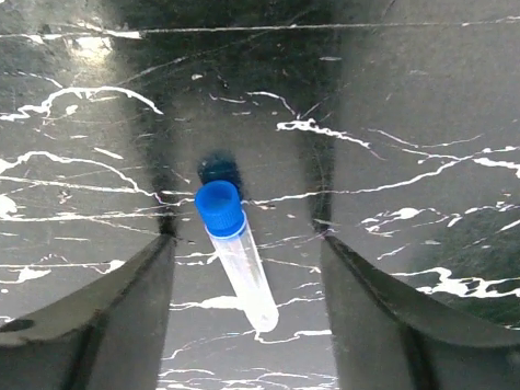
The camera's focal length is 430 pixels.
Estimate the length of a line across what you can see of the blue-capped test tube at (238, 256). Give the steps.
Physical size ≈ 1.3 cm
Endpoints: (221, 262), (256, 250)
Size in the image = √((256 − 221)² + (262 − 250)²) = 37 px
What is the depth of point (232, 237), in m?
0.13
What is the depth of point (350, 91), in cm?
10.7
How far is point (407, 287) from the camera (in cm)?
9.0
